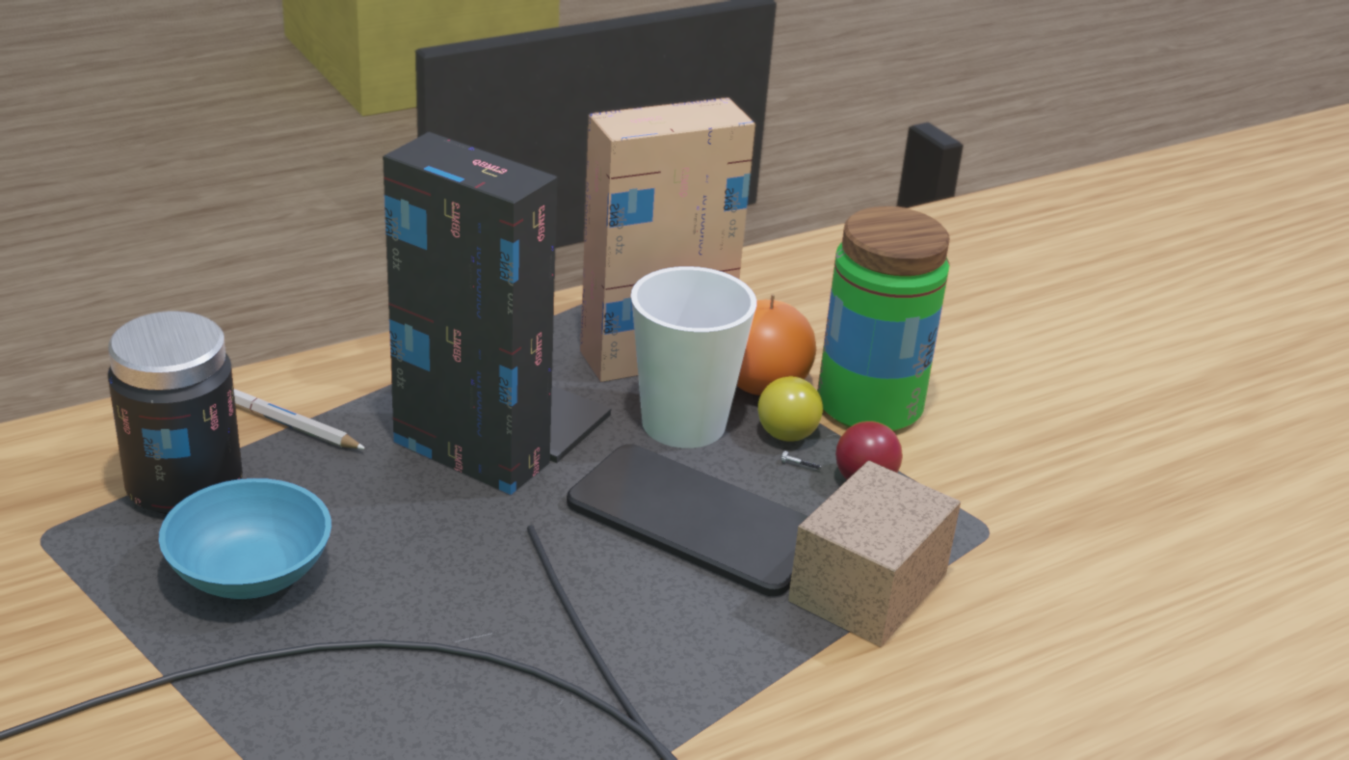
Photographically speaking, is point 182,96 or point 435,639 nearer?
point 435,639

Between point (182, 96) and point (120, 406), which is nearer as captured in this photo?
point (120, 406)

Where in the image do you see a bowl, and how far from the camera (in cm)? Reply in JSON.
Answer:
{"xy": [246, 536], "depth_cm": 89.6}

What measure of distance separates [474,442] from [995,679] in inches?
12.69

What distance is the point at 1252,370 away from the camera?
43.98 inches

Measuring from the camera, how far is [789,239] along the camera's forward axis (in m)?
1.232

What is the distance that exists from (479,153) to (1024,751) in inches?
16.66

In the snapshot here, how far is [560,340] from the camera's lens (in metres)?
1.092

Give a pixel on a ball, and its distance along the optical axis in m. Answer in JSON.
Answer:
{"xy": [790, 409], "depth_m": 0.986}

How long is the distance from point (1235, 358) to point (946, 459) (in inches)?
10.26

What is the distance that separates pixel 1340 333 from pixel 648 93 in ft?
4.621

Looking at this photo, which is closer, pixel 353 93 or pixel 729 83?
pixel 729 83

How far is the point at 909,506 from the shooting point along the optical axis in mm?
876

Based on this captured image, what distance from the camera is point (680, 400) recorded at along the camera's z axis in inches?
38.37

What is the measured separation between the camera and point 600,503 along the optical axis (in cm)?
93.4

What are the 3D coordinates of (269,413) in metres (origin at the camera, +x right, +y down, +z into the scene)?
(-0.247, 0.020, 0.991)

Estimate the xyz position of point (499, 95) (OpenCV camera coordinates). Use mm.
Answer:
(-245, -400, 2286)

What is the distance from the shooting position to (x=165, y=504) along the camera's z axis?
90.4 cm

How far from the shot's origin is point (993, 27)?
3.380 metres
